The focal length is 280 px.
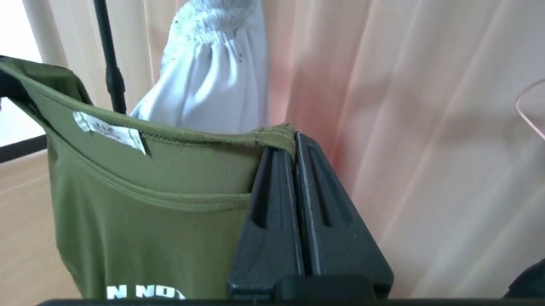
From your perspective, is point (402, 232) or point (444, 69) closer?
point (444, 69)

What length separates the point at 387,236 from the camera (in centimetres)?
61.1

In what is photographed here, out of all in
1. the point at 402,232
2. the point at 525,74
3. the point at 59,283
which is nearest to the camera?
the point at 525,74

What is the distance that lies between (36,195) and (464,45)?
5.229ft

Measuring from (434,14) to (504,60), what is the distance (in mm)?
113

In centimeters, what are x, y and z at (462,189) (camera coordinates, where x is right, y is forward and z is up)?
(33.7, 48.1, -6.2)

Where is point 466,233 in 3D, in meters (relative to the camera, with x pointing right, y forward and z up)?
(0.363, 0.508, -0.147)

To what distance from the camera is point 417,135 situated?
0.479 meters

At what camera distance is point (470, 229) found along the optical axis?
501 mm

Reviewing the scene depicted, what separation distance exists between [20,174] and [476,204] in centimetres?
176.9

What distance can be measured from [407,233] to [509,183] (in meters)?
0.210

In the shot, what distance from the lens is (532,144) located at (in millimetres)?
401

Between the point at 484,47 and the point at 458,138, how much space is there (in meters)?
0.142

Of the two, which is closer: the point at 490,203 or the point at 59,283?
the point at 490,203

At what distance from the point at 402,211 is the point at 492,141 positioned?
0.682ft

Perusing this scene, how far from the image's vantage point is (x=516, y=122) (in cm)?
40.0

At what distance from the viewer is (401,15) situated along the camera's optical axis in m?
0.408

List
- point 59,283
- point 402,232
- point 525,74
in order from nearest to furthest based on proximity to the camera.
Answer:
1. point 525,74
2. point 402,232
3. point 59,283

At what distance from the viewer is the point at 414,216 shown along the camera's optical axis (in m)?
0.553

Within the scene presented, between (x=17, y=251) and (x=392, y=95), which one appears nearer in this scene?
(x=392, y=95)

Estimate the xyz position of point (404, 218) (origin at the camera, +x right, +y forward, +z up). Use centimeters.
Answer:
(27.5, 56.8, -13.2)

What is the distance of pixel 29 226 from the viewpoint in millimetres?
1090

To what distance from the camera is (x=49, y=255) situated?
0.995 m
